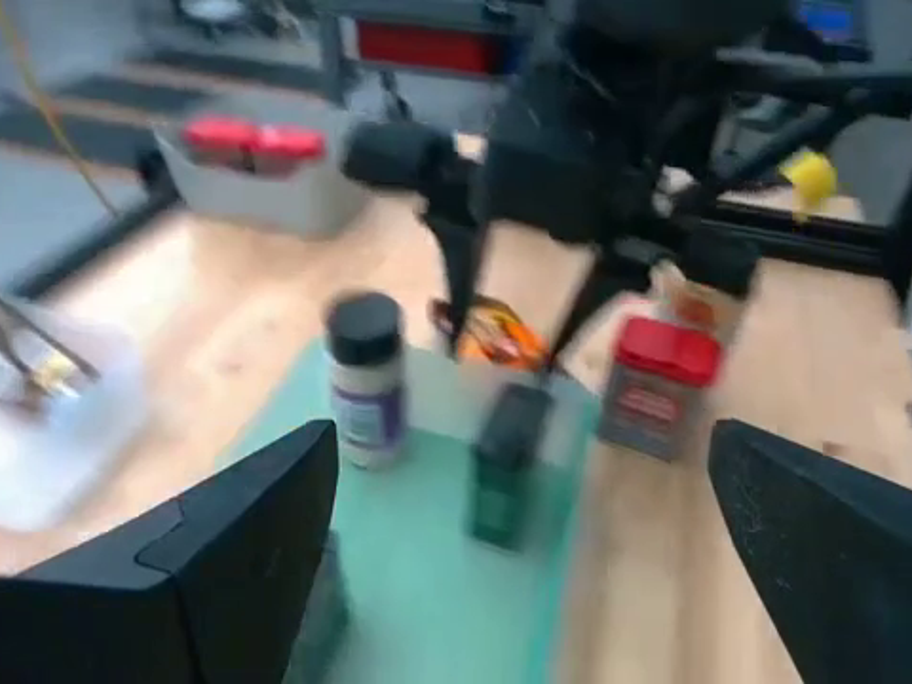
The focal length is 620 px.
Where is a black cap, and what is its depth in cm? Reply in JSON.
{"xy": [363, 316], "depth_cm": 34.6}
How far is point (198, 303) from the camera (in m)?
0.535
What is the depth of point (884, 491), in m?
0.075
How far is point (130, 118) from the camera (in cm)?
295.0
